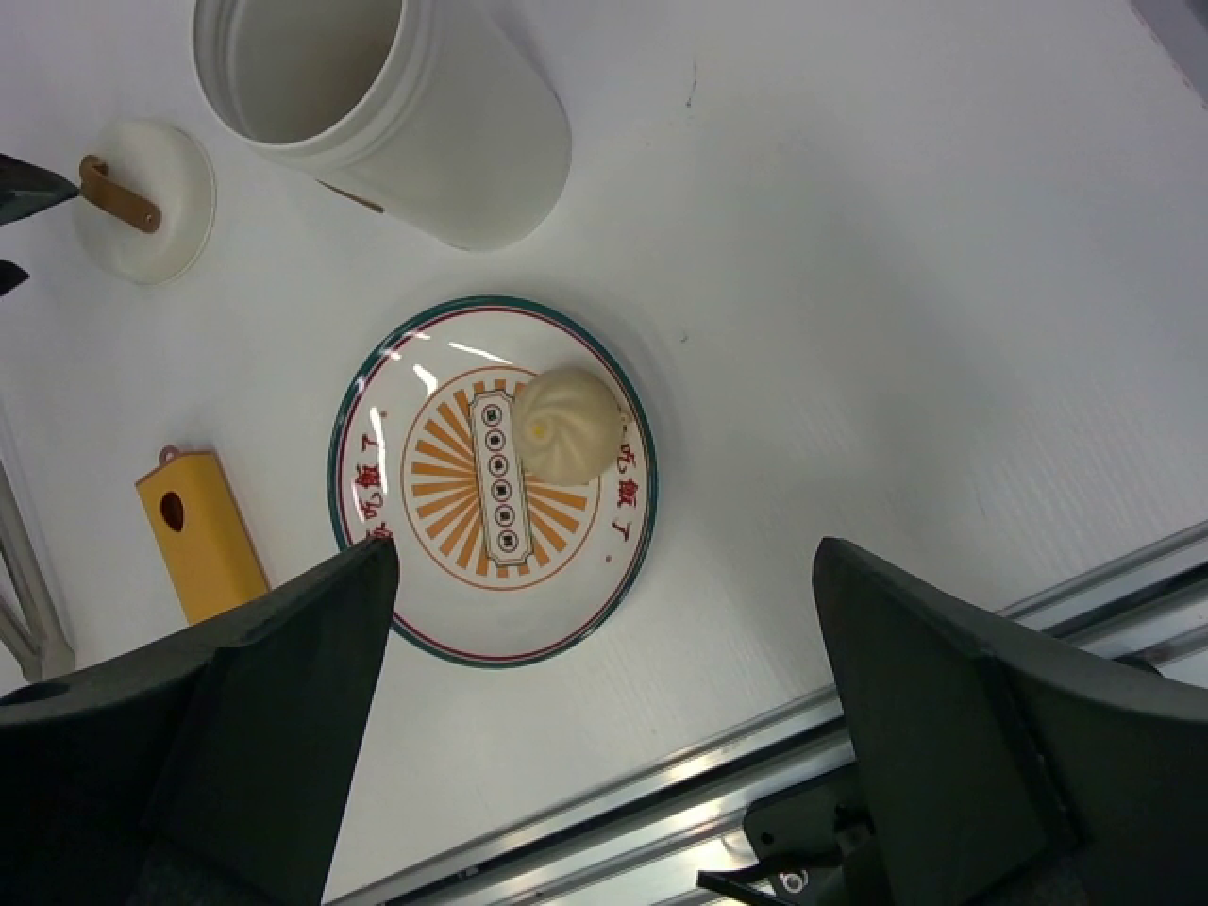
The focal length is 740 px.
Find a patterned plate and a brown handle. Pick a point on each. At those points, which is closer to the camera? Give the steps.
Patterned plate: at (518, 565), depth ≈ 41.1 cm
Brown handle: at (116, 199), depth ≈ 46.8 cm
Comparison: 41.1 < 46.8
Closer to the camera: patterned plate
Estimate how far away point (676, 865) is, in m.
0.388
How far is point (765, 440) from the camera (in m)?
0.371
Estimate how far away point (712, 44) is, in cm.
37.7
